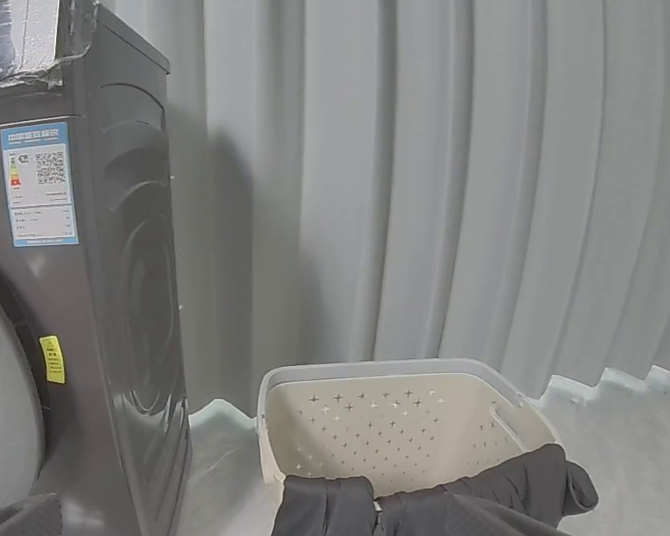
Is the distance from the camera to the surface at (334, 410) greater than the distance to the surface at (554, 248)?
No.
Is the distance from the camera to the surface at (29, 259) greater than the distance to the surface at (288, 382)?
No.
Is the distance from the camera to the basket at (390, 420) greater than the distance to the surface at (490, 131)?
No.
Is the distance from the camera to the surface at (237, 349) greater than the distance to the surface at (68, 408)?
Yes.
How far would I have to move to get from the surface at (68, 408) to the basket at (390, 420) in a straight line? Answer in a sentence.
distance from the surface at (68, 408) to the basket at (390, 420) is roughly 51.4cm
